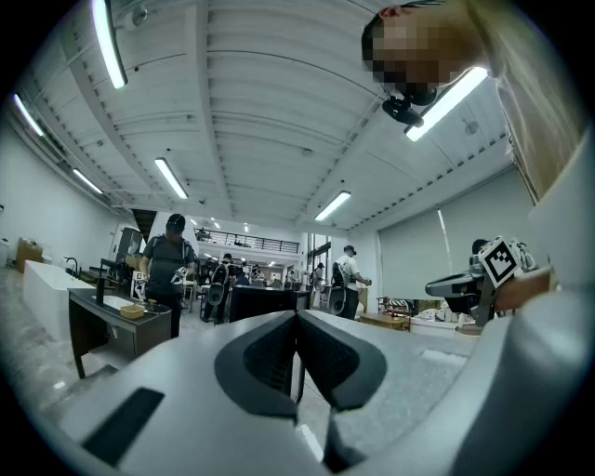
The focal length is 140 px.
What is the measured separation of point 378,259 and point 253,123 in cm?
421.3

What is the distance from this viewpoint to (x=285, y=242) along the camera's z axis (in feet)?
18.261

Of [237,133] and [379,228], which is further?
[379,228]

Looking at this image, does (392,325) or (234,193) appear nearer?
(392,325)

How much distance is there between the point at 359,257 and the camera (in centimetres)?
427.9

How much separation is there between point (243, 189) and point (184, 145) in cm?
145.0

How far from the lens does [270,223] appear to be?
168.67 inches

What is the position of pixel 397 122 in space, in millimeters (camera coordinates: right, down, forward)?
(1286, -1511, 1287)

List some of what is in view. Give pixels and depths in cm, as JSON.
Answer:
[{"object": "fridge", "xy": [265, 302], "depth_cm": 88.0}]

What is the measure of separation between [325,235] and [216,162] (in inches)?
151.55

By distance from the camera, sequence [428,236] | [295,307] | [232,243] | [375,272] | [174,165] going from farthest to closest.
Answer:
[232,243]
[375,272]
[428,236]
[174,165]
[295,307]

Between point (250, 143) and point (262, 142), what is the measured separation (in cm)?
18.9

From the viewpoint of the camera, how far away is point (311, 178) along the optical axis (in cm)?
252.2

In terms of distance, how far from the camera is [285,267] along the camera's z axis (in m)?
5.645

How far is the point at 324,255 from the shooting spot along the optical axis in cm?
512.1

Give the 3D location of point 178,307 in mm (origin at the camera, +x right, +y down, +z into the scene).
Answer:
(-1236, 715, 1116)

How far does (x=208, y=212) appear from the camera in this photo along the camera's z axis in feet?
12.388

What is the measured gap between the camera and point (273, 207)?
368.4 cm
